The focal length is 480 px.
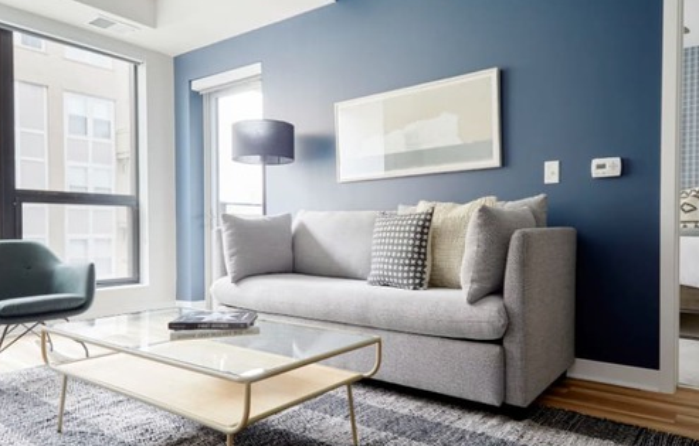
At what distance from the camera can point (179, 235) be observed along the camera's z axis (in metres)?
4.68

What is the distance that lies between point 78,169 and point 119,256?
85cm

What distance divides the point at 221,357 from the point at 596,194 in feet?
6.48

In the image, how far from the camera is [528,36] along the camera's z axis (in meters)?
2.64

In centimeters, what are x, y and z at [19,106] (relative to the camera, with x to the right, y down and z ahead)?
(-253, -89, 374)

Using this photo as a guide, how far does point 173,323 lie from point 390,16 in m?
2.44

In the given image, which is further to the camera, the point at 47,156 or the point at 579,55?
the point at 47,156

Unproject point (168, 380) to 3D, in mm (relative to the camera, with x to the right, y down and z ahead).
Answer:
(-643, 559, 1696)

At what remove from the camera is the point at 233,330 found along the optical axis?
1.79 m

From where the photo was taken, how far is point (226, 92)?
457cm

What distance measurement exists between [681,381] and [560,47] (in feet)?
6.00

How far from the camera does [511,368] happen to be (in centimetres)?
186

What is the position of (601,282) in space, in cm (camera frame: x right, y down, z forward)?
(129, 30, 241)

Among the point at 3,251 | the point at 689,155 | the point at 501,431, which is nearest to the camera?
the point at 501,431

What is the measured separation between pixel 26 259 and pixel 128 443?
194 cm

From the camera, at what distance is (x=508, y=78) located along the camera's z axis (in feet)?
8.91

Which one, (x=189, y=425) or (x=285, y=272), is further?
(x=285, y=272)

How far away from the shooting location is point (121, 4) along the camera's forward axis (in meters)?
3.78

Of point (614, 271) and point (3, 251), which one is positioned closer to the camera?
point (614, 271)

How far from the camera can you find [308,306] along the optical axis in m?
2.45

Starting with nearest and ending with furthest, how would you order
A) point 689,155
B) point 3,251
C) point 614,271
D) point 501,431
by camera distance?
point 501,431 < point 614,271 < point 3,251 < point 689,155

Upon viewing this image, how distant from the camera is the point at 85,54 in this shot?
165 inches

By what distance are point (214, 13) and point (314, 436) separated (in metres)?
3.18
